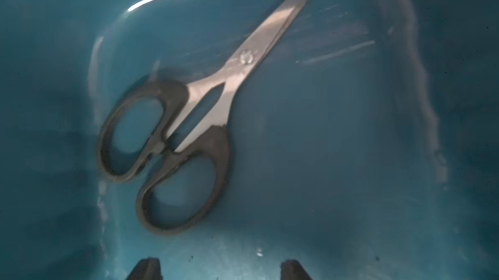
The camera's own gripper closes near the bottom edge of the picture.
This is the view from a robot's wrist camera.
the black-handled scissors near x=179, y=97 distance (gripper tips) - 2.8 in.
